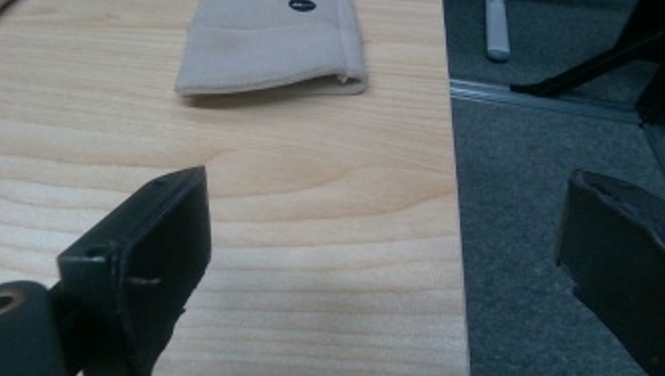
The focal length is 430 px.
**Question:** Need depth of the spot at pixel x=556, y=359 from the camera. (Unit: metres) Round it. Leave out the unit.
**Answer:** 0.74

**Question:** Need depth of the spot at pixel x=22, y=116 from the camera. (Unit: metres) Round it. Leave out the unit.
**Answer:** 0.19

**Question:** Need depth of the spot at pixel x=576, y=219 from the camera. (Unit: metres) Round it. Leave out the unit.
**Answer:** 0.08

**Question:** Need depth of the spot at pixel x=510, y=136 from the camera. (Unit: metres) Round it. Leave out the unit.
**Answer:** 1.11

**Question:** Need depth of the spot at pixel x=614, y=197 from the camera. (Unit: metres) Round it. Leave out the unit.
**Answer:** 0.08

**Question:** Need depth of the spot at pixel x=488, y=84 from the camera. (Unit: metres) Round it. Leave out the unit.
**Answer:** 1.25

